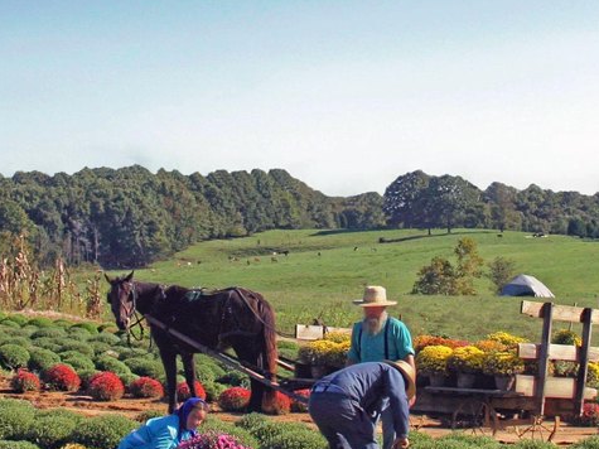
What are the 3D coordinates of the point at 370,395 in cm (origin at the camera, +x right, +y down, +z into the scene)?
(63, 152, 940)

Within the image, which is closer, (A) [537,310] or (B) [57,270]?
(A) [537,310]

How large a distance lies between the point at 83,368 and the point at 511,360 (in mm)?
12002

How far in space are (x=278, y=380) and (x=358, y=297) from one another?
45934 millimetres

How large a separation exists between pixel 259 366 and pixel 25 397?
5.70 m

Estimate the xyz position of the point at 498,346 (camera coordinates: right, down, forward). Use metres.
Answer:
(2.63, 1.60, 13.94)

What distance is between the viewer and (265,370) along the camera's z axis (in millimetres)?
16490

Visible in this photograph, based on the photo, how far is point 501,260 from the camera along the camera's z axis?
75.4 metres

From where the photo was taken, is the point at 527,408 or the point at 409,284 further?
the point at 409,284

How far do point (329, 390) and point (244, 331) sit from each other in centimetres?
737

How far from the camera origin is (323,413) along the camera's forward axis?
916 cm

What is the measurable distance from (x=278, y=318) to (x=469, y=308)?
11.3 meters

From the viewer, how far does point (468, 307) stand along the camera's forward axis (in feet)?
165

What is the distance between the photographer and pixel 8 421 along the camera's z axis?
44.7 feet

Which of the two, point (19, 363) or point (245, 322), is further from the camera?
point (19, 363)

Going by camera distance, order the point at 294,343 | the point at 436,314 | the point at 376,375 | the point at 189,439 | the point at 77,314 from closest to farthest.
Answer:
the point at 376,375 → the point at 189,439 → the point at 294,343 → the point at 77,314 → the point at 436,314

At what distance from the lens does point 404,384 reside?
9.57 meters

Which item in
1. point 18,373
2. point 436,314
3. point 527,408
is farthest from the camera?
point 436,314

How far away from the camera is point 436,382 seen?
1403 cm

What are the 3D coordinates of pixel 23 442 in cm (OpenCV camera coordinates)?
(-332, 262, 1280)

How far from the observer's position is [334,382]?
30.5ft

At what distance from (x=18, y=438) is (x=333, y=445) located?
564cm

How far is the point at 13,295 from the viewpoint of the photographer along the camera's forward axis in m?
37.0
